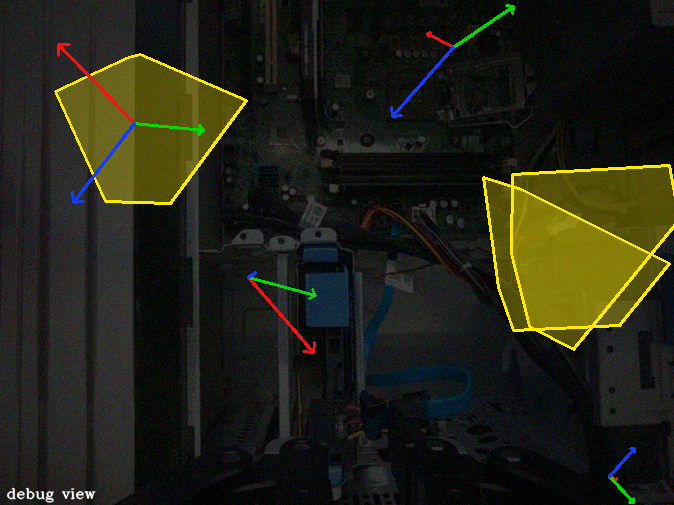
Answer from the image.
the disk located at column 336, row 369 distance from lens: 21 cm
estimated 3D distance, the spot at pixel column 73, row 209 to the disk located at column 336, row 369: 29 cm
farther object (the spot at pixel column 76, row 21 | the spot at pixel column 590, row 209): the spot at pixel column 76, row 21
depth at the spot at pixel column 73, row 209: 35 cm
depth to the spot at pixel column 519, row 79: 33 cm
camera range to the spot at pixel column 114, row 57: 36 cm
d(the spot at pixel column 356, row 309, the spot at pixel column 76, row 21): 37 cm
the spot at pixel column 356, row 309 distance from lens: 21 cm
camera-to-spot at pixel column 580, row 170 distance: 37 cm
